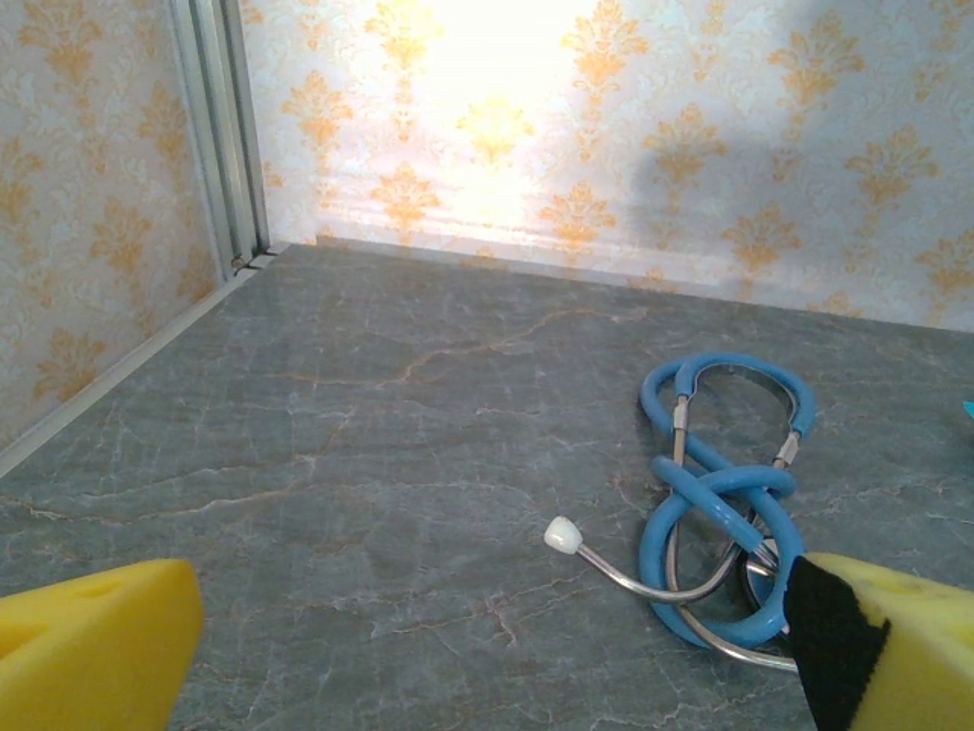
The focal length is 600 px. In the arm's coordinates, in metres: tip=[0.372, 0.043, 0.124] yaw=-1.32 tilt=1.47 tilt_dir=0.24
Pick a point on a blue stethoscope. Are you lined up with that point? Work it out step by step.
Blue stethoscope: at (716, 503)
Going straight down, the gripper lands: below the picture
Error right in the picture ≈ 0.091 m
Error up in the picture ≈ 0.102 m
Picture right, in the arm's axes = (cos(yaw), sin(yaw)) = (cos(-1.32), sin(-1.32)) = (0.248, -0.969)
Picture up, in the arm's axes = (-sin(yaw), cos(yaw)) = (0.969, 0.248)
Move = error right × picture right + error up × picture up = 0.091 × (0.248, -0.969) + 0.102 × (0.969, 0.248) = (0.121, -0.063) m
Target = tip + move = (0.372, 0.043) + (0.121, -0.063) = (0.493, -0.020) m
Length of the move = √(0.121² + (-0.063)²) = 0.136 m
Lined up (within 0.02 m)? 0.136 ≥ 0.02, so no
